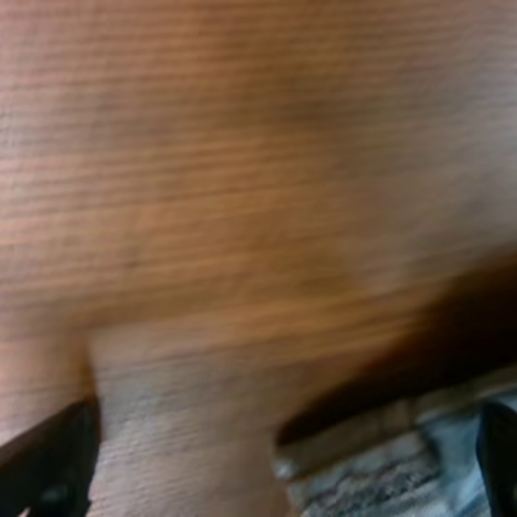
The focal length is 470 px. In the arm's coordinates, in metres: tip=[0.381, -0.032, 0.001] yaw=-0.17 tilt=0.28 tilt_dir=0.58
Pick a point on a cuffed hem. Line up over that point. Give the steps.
Cuffed hem: at (369, 463)
Where the gripper would land: (274, 387)
Error right in the image ≈ 0.021 m
Error up in the image ≈ -0.018 m
Image right, in the arm's axes = (cos(yaw), sin(yaw)) = (cos(-0.17), sin(-0.17)) = (0.986, -0.169)
Image up, in the arm's axes = (-sin(yaw), cos(yaw)) = (0.169, 0.986)
Move = error right × image right + error up × image up = 0.021 × (0.986, -0.169) + (-0.018) × (0.169, 0.986) = (0.018, -0.021) m
Target = tip + move = (0.381, -0.032) + (0.018, -0.021) = (0.399, -0.053) m
Distance to move = √(0.018² + (-0.021)²) = 0.028 m
Lined up before the move (within 0.02 m)? 0.028 ≥ 0.02, so no
